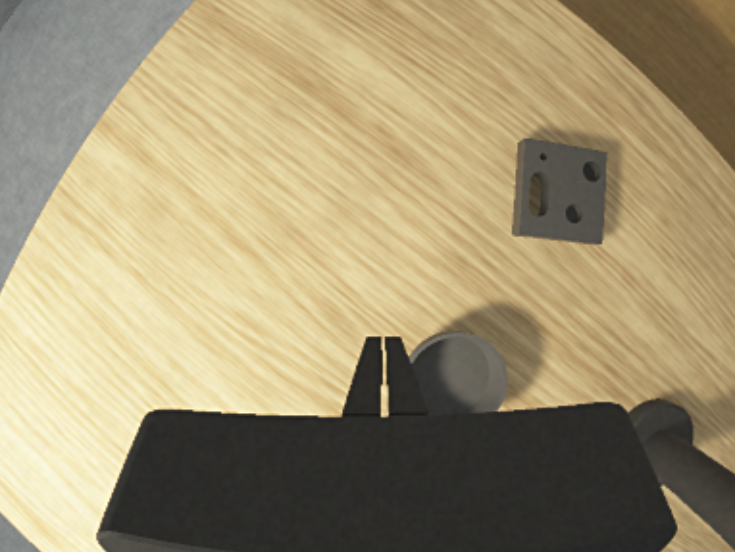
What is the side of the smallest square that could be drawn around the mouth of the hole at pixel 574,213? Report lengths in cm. 1.5
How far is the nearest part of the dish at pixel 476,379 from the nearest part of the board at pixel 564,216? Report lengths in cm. 8.2
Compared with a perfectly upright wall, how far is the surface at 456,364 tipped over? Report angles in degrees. 90
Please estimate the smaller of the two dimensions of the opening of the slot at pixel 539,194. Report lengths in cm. 1.7
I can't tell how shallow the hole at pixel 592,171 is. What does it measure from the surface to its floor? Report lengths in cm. 1.2
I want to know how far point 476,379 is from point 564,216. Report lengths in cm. 14.7
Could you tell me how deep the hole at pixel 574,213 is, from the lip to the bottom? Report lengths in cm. 1.0
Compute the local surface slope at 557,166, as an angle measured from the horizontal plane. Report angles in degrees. 1
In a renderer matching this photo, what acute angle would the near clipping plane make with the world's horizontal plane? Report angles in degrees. 3
